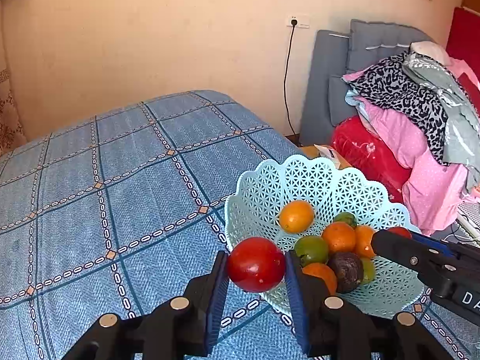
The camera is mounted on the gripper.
Input: With only leftward moves allowed in the camera's view, which of the red tomato located at x=256, y=264 or the dark fruit located at x=346, y=271 should be moved to close the gap between them?
Output: The dark fruit.
Input: Were the red tomato located at x=256, y=264 swapped with the dark fruit located at x=346, y=271, would the red tomato located at x=256, y=264 move toward the right side of the frame?
Output: Yes.
Input: If the camera moved only as far as the dark fruit located at x=346, y=271 is away, would it still fall short of the red tomato located at x=256, y=264?
Output: No.
